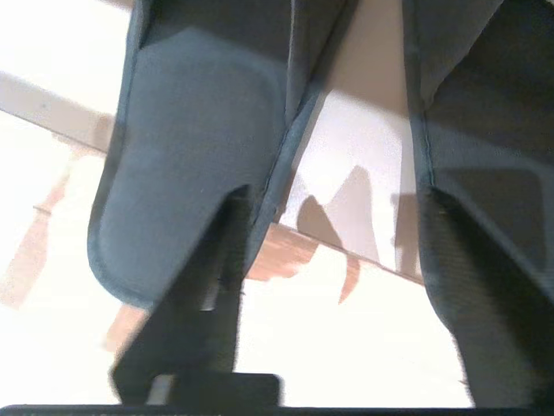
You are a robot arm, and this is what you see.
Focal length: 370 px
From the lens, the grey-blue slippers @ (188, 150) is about 16.9 cm away.
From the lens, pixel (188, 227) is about 16.3 cm away.
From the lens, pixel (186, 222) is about 16.3 cm away.
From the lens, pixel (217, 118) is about 17.3 cm away.
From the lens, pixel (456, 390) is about 23.4 cm away.
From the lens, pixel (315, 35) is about 17.0 cm away.
